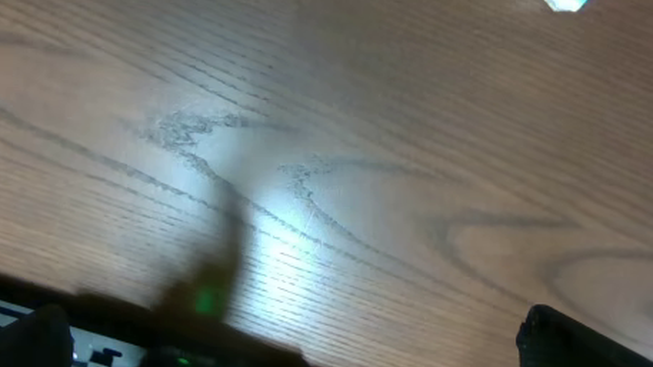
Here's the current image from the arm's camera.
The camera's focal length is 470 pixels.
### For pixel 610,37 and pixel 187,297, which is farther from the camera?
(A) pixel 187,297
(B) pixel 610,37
A

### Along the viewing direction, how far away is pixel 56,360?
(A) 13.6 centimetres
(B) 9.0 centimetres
B

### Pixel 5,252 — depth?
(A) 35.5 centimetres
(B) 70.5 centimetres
A

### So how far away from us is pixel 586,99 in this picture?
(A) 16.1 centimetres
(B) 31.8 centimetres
B

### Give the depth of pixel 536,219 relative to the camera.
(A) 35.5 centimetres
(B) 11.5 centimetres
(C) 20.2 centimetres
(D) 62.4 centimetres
A

